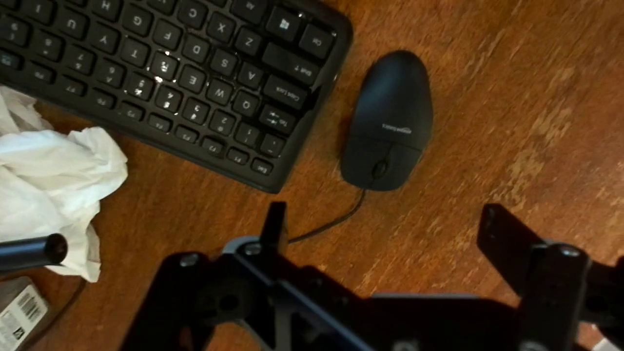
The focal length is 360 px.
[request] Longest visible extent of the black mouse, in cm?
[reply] Approximately 10.6 cm
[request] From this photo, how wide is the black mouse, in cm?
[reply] Approximately 6.0 cm
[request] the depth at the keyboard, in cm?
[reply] Approximately 23.5 cm
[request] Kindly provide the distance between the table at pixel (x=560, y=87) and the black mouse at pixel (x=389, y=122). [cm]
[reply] Approximately 15.1 cm
